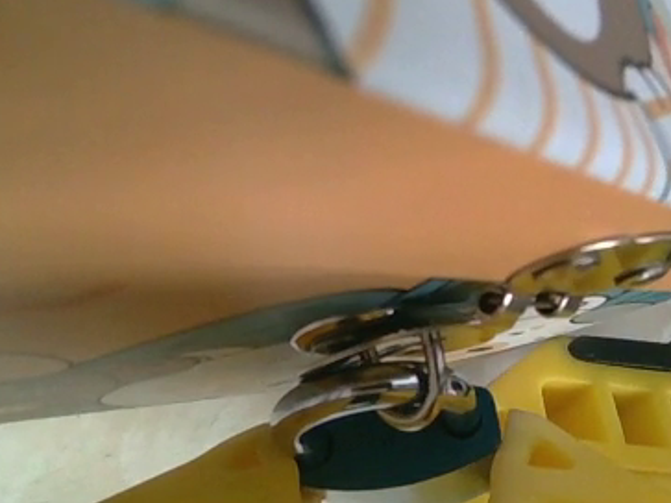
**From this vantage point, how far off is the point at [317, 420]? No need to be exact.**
About 8 centimeters from the camera.

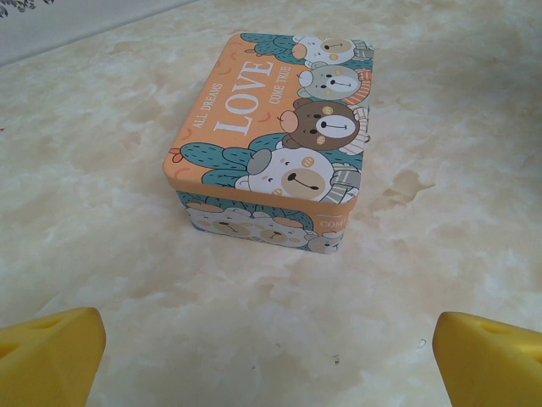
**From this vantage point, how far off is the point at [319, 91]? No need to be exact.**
About 25 centimeters from the camera.

